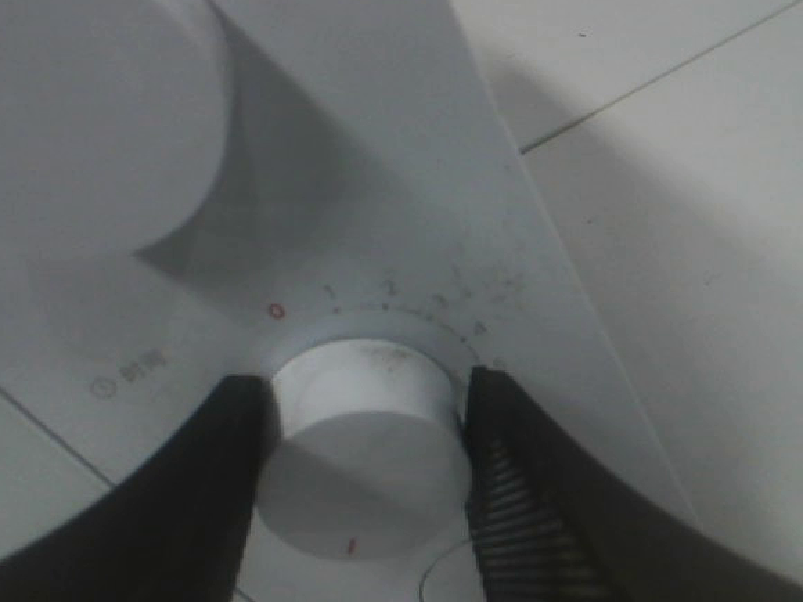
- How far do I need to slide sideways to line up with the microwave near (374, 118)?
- Right by 0.002 m
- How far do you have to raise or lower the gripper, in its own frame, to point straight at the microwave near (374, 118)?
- Up by 0.053 m
